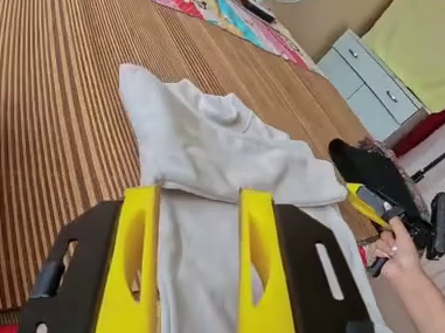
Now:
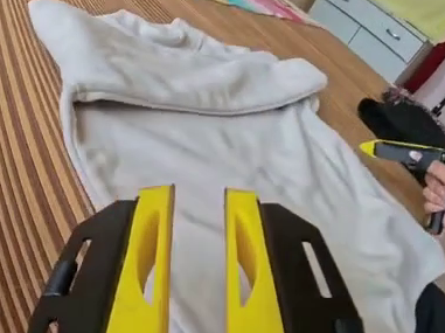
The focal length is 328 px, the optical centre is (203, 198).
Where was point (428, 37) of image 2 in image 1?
[423, 105]
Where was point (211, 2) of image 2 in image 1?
[227, 33]
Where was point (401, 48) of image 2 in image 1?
[396, 110]
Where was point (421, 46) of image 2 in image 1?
[415, 111]
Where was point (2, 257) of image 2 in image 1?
[36, 162]
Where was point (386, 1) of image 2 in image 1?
[392, 65]
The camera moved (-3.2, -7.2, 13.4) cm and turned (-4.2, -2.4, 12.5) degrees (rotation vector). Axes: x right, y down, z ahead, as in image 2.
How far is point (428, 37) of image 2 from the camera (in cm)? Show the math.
Same point in image 1: (423, 105)
Lens distortion: too large to triangulate
Depth by eye ~ 176.0 cm
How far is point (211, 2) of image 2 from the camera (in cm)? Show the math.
Same point in image 1: (227, 33)
Lens distortion: too large to triangulate
Depth by eye ~ 91.7 cm
